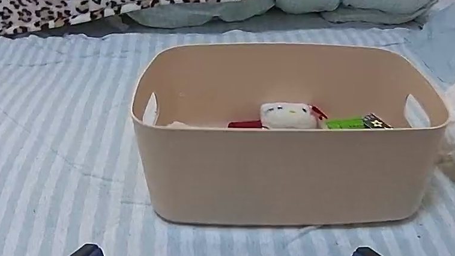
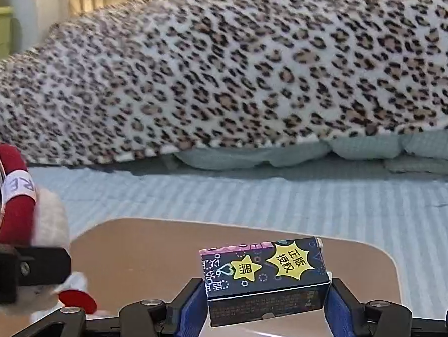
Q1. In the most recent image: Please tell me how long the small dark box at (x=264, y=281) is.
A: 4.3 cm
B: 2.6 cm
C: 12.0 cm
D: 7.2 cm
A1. A

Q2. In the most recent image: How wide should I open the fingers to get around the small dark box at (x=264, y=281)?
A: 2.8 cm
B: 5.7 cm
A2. A

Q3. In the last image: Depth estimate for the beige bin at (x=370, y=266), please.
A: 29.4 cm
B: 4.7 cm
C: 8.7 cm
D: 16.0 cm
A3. A

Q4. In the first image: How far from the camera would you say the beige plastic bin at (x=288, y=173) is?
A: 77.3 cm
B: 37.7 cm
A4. B

